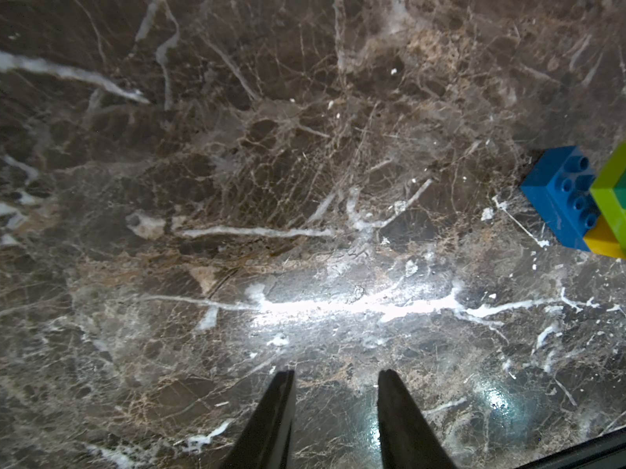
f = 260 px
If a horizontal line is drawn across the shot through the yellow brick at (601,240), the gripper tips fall below it.
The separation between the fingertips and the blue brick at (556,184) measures 17.0 cm.
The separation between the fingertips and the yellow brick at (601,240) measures 17.9 cm.
